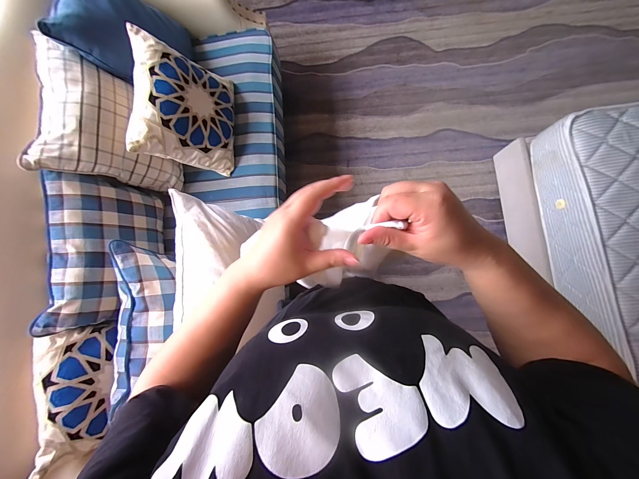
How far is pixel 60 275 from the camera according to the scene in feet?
2.489

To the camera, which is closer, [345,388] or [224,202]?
[345,388]

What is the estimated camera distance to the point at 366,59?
63.00 inches

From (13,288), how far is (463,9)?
7.858 feet

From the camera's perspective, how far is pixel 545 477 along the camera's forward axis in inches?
5.89

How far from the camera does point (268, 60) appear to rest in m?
1.181

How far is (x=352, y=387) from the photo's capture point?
0.204 metres

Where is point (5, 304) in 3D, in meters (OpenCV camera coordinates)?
(-0.852, 0.176, 0.730)

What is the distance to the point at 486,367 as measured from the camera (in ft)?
0.689

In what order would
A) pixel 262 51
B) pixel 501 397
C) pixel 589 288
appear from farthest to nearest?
pixel 262 51
pixel 589 288
pixel 501 397

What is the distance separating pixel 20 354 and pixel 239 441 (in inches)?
38.74

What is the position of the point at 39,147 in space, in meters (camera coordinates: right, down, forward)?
(-0.799, -0.264, 0.769)

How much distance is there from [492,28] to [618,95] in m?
0.768

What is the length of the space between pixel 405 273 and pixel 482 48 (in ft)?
4.600

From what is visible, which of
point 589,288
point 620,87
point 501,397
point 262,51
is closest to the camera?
point 501,397

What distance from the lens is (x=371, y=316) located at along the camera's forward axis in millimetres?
258

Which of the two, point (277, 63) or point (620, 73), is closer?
point (277, 63)

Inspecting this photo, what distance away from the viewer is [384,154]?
1509mm

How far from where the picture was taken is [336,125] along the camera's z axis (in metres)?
1.579

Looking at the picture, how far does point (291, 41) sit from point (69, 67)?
1.188 meters

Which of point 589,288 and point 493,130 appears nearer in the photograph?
point 589,288

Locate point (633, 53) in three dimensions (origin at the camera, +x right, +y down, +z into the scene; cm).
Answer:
(167.9, -99.5, 143.8)

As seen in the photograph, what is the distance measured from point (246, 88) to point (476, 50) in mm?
1380
